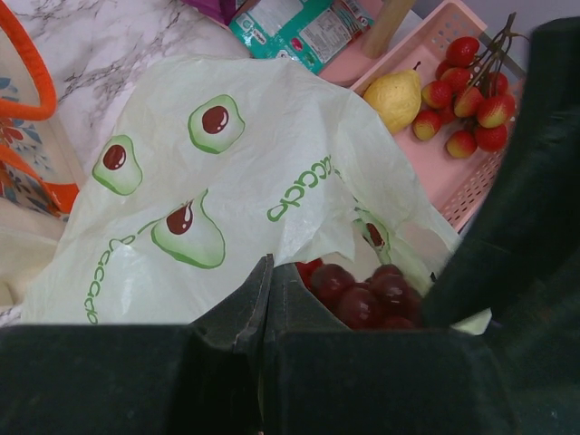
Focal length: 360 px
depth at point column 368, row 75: 42.7 cm.
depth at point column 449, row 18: 47.8 cm.
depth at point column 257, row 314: 8.7 cm.
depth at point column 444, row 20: 48.5 cm.
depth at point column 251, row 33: 45.4 cm.
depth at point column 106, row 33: 47.1 cm.
